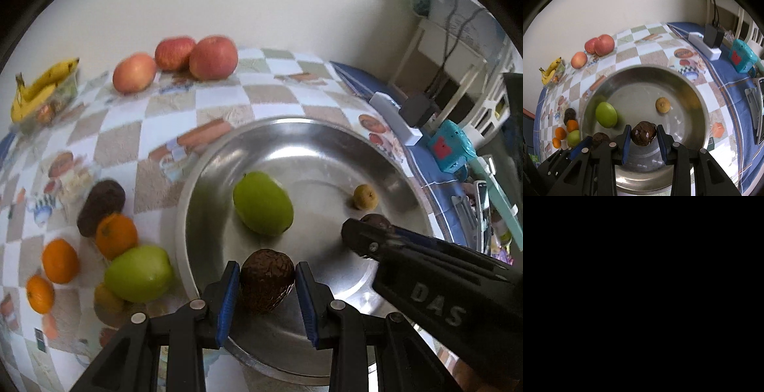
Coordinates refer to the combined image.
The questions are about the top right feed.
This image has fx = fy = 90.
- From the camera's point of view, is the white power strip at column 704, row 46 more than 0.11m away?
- yes
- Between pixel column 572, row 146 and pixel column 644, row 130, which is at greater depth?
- I think pixel column 572, row 146.
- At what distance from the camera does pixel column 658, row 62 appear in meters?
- Roughly 0.201m from the viewpoint.
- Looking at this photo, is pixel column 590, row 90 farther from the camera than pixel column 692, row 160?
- yes
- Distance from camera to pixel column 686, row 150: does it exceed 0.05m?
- yes
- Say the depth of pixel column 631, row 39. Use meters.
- Depth: 0.286m.
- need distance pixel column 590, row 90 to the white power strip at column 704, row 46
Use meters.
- The distance is about 0.344m.
